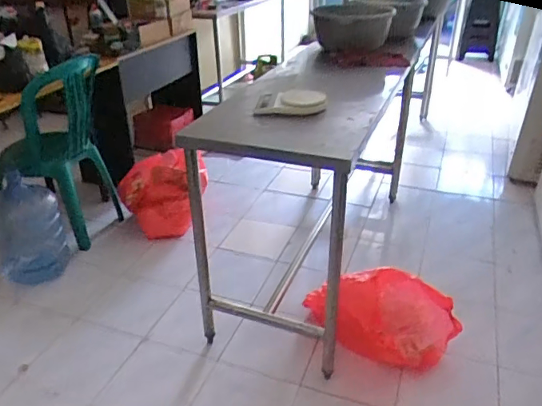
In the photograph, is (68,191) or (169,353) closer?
(169,353)

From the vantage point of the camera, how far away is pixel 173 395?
1.528 m

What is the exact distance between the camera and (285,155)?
1.209 metres

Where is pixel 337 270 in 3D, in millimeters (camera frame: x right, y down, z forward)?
(209, 211, 1517)

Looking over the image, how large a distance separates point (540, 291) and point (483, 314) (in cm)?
25.6

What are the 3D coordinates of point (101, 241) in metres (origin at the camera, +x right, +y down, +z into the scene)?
(-0.782, 0.179, 2.232)

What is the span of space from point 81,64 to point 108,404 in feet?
4.043

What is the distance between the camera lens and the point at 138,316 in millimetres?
1838

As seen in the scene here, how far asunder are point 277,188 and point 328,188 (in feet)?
1.027

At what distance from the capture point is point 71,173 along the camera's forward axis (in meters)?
2.387

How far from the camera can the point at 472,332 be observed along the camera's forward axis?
189.4 cm

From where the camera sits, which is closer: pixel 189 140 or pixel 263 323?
pixel 189 140

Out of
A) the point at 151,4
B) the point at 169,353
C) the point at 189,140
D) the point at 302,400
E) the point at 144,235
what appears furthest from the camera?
the point at 151,4

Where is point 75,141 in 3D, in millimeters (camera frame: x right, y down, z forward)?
(-893, -283, 2215)

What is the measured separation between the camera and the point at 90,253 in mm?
2141

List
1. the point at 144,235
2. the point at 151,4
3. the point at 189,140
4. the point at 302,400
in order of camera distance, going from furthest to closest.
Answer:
1. the point at 151,4
2. the point at 144,235
3. the point at 302,400
4. the point at 189,140

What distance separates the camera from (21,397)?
141.9 centimetres

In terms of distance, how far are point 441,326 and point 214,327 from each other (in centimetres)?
80.3

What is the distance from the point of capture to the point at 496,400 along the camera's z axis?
5.147ft

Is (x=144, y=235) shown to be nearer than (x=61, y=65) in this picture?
No

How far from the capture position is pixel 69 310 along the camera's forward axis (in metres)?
1.910

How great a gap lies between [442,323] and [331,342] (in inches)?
17.48

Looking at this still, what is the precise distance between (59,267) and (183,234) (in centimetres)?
57.2
